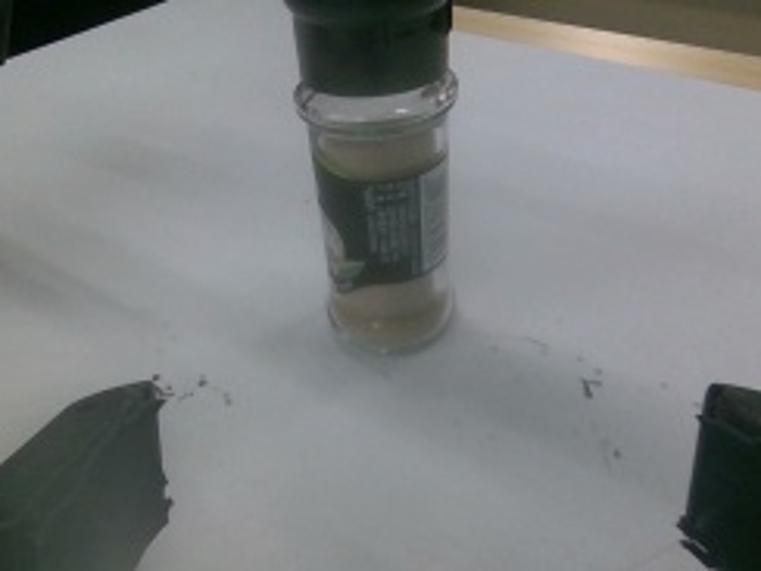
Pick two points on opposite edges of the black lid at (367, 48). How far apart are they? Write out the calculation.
Real size ≈ 3.4 cm
Edge pixels: (297, 48), (444, 48)
Size in the image = 444 - 297 = 147 px
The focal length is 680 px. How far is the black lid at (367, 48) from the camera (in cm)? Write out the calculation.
Distance from the camera = focal length * real size / size in the image = 680 * 3.4 / 147 = 15.7 cm
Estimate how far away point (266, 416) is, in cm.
19.9
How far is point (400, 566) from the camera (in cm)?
16.0
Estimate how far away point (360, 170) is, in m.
0.172
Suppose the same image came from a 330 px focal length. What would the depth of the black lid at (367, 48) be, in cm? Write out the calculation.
Distance from the camera = focal length * real size / size in the image = 330 * 3.4 / 147 = 7.6 cm
